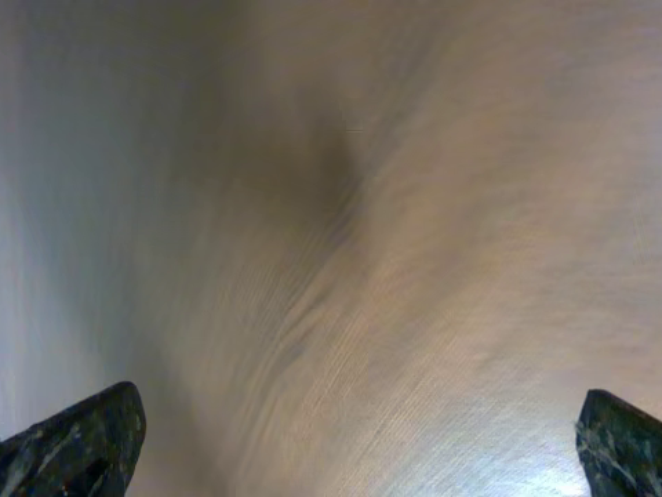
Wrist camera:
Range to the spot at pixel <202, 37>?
That's 258 mm.
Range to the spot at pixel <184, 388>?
That's 392 mm.
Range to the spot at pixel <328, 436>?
That's 335 mm.
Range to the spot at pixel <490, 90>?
That's 200 mm.
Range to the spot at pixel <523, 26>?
That's 185 mm.
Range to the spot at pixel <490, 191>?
That's 216 mm.
